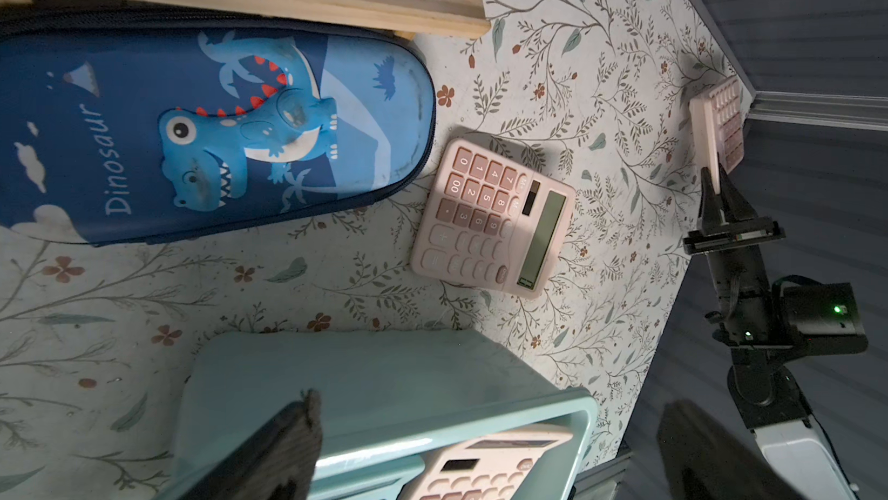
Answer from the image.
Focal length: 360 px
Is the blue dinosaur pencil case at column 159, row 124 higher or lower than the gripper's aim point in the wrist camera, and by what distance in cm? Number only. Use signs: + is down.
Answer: -4.4
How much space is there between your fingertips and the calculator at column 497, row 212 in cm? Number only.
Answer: 25.2
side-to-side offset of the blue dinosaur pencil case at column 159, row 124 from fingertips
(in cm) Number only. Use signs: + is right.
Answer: -16.0
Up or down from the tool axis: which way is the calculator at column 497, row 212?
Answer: down
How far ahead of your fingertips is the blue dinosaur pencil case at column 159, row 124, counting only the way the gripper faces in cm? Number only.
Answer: 11.6
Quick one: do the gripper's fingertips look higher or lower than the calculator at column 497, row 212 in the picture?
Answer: lower
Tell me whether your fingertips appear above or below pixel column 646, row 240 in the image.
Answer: below
